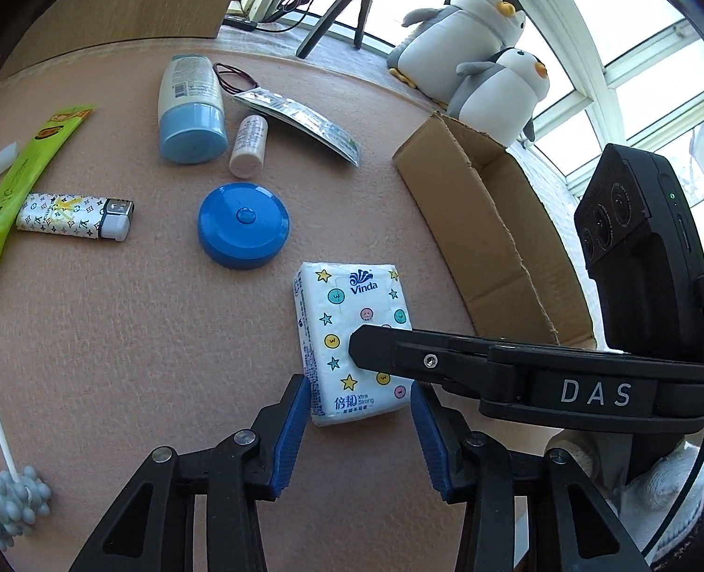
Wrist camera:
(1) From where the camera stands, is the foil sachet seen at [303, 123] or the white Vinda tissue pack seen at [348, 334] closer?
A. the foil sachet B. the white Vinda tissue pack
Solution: B
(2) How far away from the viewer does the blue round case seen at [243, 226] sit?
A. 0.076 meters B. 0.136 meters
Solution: B
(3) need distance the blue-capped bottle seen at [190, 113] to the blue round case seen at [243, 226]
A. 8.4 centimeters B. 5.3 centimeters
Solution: A
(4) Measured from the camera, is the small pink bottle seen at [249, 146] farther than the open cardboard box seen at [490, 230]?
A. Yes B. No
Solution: B
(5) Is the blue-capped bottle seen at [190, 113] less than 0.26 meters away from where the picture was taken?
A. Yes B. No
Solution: A
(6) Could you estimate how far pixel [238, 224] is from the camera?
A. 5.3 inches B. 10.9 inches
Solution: A
